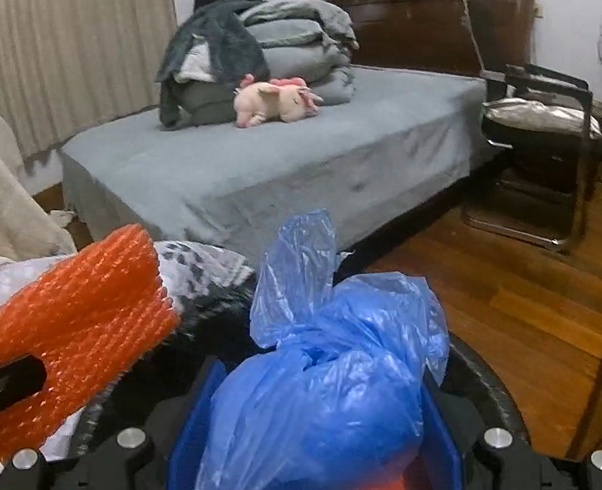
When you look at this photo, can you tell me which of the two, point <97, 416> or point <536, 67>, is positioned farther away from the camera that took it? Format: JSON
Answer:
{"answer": "point <536, 67>"}
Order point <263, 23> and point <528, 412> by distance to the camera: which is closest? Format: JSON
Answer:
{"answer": "point <528, 412>"}
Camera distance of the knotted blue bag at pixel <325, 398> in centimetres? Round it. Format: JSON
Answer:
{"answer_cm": 9}
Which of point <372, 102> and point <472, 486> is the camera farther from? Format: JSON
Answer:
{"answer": "point <372, 102>"}
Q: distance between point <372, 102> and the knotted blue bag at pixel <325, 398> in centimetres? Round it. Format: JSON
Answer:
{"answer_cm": 147}
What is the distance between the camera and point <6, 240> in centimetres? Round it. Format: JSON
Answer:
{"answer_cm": 64}
